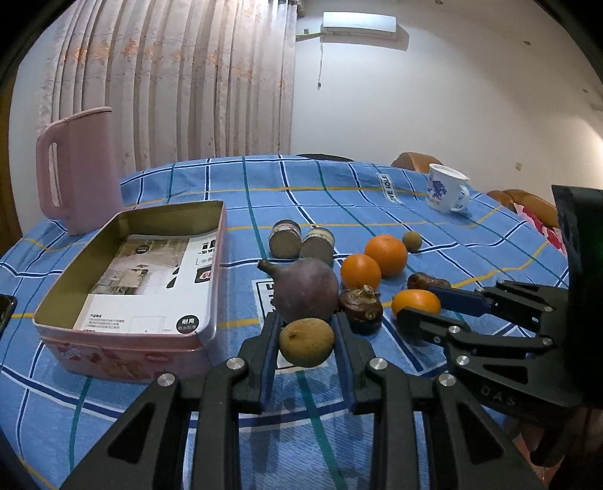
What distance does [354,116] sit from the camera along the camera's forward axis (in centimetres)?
219.3

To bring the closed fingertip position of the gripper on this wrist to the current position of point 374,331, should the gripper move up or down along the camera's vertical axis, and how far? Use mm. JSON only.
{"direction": "down", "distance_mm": 19}

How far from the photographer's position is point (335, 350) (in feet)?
0.334

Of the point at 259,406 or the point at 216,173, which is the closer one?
the point at 259,406

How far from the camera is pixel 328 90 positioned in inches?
82.92

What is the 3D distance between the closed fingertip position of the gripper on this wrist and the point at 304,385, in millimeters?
42

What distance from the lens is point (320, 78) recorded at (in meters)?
2.043

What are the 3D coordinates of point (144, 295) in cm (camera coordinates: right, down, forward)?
(-14.5, 3.2, 17.4)

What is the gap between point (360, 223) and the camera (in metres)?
0.339

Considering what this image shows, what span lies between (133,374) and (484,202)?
0.688 metres

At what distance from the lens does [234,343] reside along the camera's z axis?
15.0 cm

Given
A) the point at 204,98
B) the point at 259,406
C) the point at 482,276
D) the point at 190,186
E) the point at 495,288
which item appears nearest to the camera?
the point at 259,406

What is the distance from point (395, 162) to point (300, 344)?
212.8 centimetres

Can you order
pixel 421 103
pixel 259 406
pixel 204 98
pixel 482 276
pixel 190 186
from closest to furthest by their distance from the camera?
pixel 259 406
pixel 482 276
pixel 190 186
pixel 204 98
pixel 421 103

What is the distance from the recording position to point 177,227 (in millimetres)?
261

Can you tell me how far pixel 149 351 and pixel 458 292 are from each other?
208 millimetres

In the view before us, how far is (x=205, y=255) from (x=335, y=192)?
0.306 m

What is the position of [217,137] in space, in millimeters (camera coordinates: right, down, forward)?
(-585, -829, 1340)

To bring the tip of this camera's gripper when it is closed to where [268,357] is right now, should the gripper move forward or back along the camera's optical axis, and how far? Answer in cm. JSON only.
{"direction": "back", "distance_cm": 4.5}

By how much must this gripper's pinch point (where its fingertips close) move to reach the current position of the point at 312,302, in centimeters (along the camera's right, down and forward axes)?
(0.6, -0.9, 1.2)

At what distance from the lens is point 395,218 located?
14.66 inches

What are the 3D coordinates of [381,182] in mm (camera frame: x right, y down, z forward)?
(178, -175, 487)

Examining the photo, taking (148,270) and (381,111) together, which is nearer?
(148,270)

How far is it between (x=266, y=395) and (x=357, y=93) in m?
2.794

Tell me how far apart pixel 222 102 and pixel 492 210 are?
5.286 ft

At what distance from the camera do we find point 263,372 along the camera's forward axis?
3.02 inches

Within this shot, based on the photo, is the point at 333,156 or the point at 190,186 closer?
the point at 190,186
